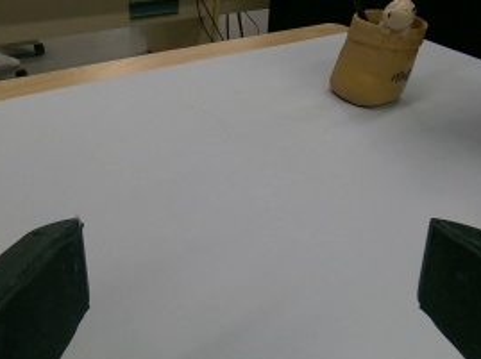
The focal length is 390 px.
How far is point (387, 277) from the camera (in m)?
0.232
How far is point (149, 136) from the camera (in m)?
0.334
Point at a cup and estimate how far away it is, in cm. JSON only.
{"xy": [378, 54], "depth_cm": 37.0}
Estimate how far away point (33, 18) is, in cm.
126.1
